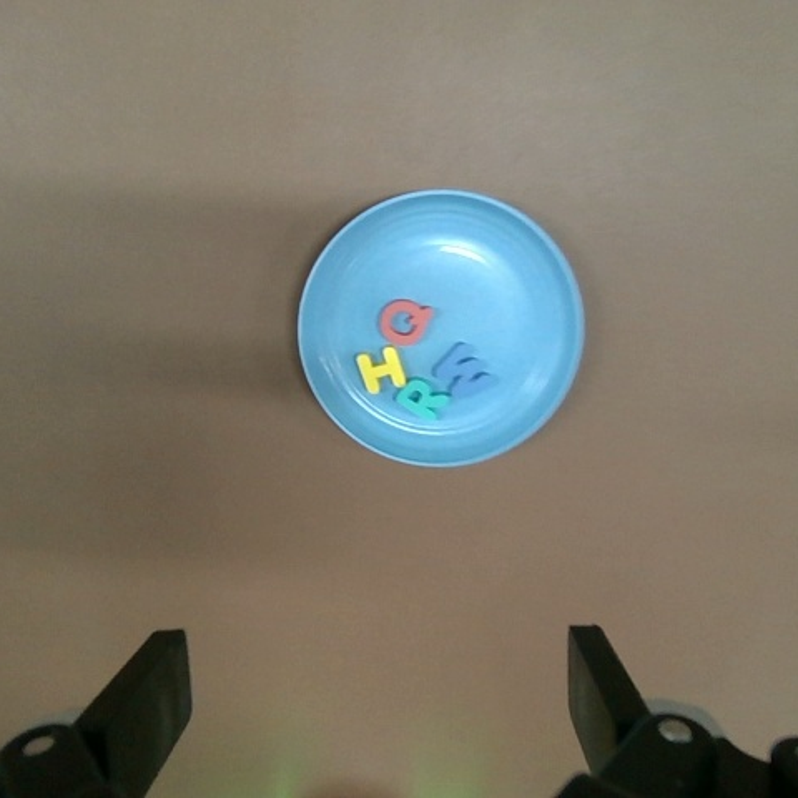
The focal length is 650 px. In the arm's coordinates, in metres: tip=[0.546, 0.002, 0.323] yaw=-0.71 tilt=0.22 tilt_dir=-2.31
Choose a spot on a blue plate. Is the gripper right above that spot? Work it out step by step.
Blue plate: pixel (443, 320)
Spot straight below the gripper: (405, 338)
Offset right in the picture ≈ 0.027 m
Offset up in the picture ≈ 0.011 m
Picture right, in the arm's axes = (cos(yaw), sin(yaw)) = (cos(-0.71), sin(-0.71)) = (0.758, -0.652)
Picture up, in the arm's axes = (-sin(yaw), cos(yaw)) = (0.652, 0.758)
Move = offset right × picture right + offset up × picture up = 0.027 × (0.758, -0.652) + 0.011 × (0.652, 0.758) = (0.028, -0.009) m
Goal = tip + move = (0.546, 0.002) + (0.028, -0.009) = (0.574, -0.007) m
Length of the move = √(0.028² + (-0.009)²) = 0.029 m
Lined up (within 0.02 m)? 0.029 ≥ 0.02, so no
